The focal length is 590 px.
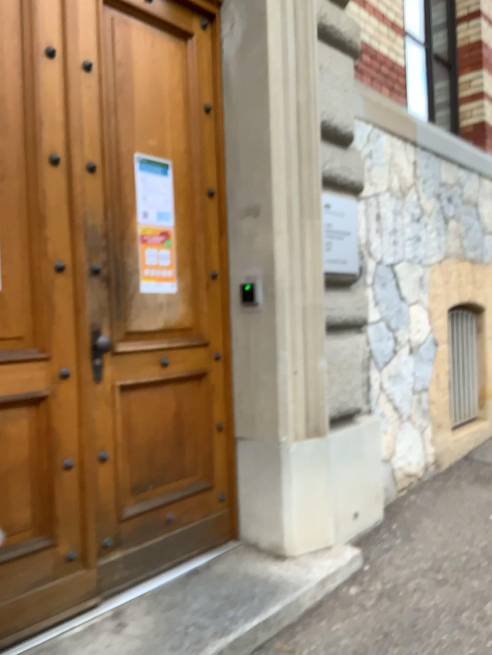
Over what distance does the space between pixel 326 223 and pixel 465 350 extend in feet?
8.18

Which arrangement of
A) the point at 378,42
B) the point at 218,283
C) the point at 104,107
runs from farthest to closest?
1. the point at 378,42
2. the point at 218,283
3. the point at 104,107

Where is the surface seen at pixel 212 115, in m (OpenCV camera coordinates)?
(-0.17, -1.07, 2.94)

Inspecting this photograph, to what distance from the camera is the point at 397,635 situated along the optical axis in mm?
2359

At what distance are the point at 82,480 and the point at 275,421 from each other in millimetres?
913

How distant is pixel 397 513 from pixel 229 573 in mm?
1361

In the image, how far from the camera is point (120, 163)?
8.18ft

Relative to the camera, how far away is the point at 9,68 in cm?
210

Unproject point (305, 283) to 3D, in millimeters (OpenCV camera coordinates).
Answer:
(284, -214, 2812)

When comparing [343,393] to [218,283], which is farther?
[343,393]

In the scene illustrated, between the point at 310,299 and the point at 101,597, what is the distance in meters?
1.58

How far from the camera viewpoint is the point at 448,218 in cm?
464

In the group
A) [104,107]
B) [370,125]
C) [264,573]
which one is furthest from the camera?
[370,125]

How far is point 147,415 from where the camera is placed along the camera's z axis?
2597 mm

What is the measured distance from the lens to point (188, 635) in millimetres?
2154

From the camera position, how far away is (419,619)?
246cm

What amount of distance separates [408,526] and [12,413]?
234 centimetres

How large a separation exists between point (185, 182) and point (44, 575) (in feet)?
5.87

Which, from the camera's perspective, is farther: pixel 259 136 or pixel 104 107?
pixel 259 136

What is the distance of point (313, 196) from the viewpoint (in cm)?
285

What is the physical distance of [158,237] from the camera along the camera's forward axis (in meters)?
2.66

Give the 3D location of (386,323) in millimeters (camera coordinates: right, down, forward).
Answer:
(896, -24, 3739)
